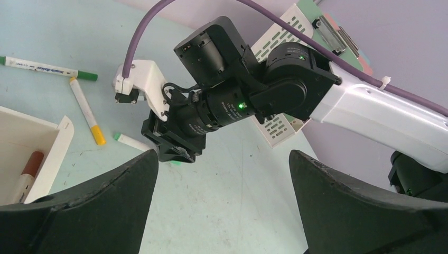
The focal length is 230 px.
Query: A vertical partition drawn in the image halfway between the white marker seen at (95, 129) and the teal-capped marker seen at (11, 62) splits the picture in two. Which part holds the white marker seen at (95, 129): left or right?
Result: right
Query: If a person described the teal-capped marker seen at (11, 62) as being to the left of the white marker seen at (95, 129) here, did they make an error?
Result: no
